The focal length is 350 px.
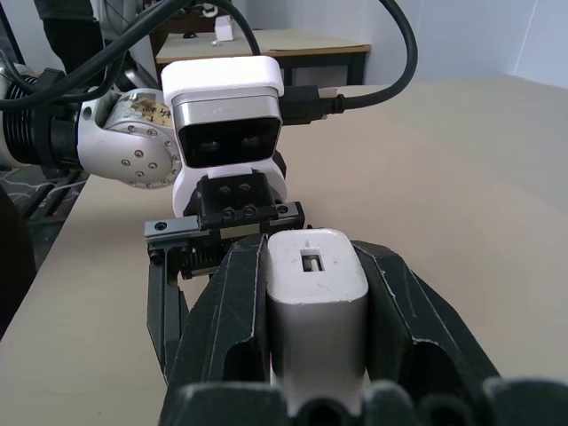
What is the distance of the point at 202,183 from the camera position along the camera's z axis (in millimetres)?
181

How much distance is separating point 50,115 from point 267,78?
6.45 inches

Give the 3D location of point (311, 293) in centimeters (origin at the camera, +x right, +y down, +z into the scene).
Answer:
(0.7, 1.7, 7.3)

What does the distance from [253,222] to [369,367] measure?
100 millimetres

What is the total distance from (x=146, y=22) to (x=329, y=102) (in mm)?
91

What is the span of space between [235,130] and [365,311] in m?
0.099

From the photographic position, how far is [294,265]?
8.0cm

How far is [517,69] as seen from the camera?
747mm

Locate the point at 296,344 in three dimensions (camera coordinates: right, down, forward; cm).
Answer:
(0.4, 2.8, 7.4)

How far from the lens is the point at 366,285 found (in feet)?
0.244

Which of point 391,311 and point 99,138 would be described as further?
point 99,138

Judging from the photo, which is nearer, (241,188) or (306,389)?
(306,389)

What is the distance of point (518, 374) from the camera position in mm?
170

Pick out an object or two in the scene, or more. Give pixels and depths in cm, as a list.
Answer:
- charger (317, 311): 7.1 cm

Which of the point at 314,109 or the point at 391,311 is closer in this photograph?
the point at 391,311

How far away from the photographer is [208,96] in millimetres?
133

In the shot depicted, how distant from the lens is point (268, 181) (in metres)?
0.197

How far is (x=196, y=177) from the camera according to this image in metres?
0.187
